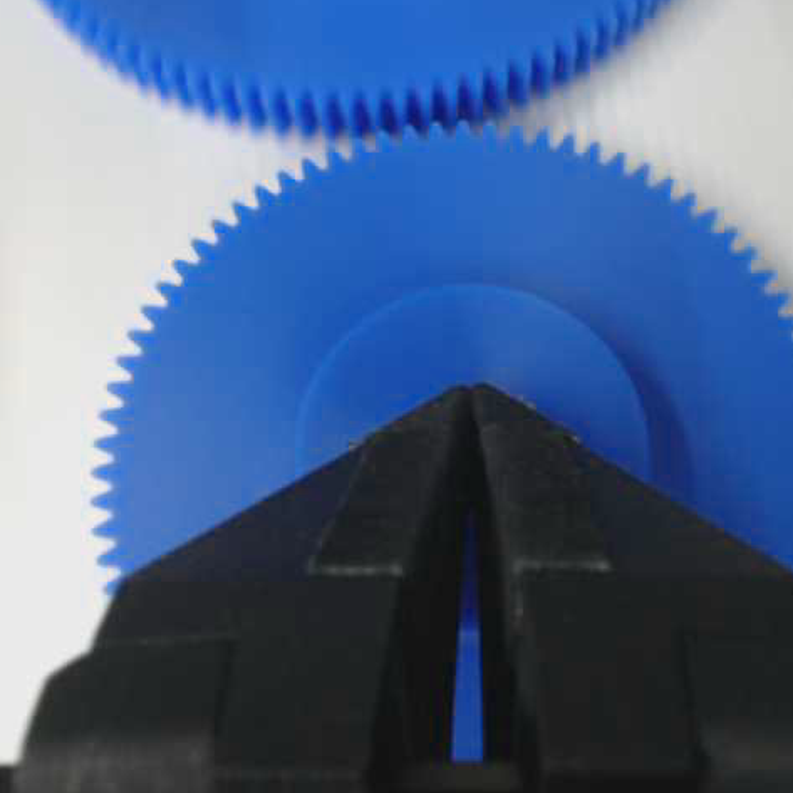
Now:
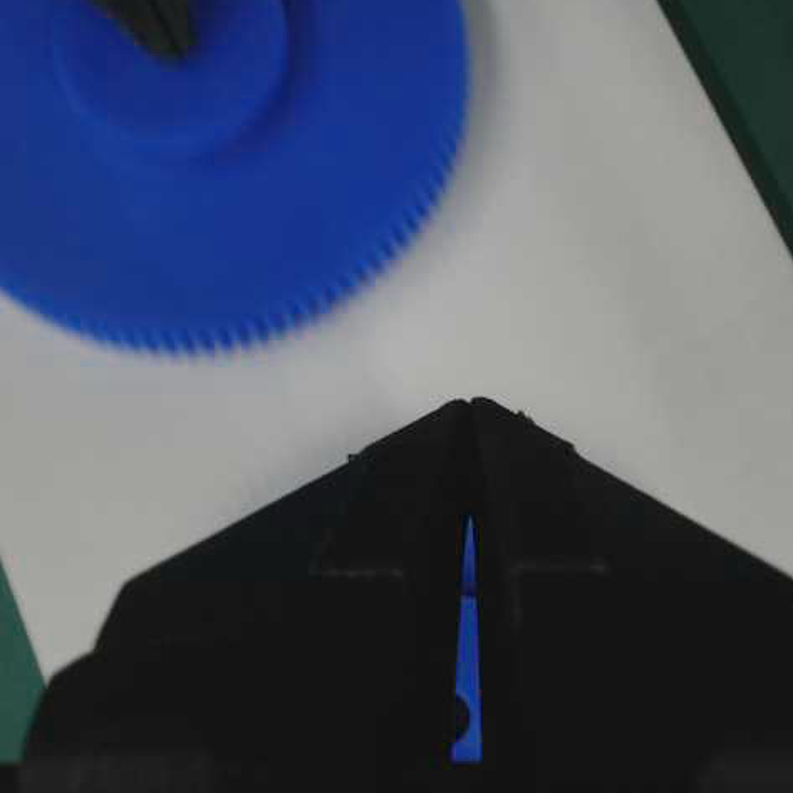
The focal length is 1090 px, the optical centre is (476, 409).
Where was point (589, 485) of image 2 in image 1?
on the gripper
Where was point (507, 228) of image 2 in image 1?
out of view
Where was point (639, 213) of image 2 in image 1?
out of view
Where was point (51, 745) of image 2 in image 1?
on the gripper
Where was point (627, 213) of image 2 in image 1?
out of view
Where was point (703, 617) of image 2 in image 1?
on the gripper
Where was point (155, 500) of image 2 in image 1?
out of view
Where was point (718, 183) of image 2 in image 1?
out of view
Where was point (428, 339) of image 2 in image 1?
out of view
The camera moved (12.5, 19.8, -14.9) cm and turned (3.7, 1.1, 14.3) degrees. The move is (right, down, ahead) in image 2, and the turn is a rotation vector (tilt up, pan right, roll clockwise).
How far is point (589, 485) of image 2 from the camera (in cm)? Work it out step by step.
Same point in image 1: it moves with the camera, so can't triangulate
Depth by eye ≈ 11.4 cm
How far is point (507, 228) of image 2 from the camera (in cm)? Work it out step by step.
Same point in image 1: out of view, so can't triangulate
Depth by eye ≈ 30.2 cm
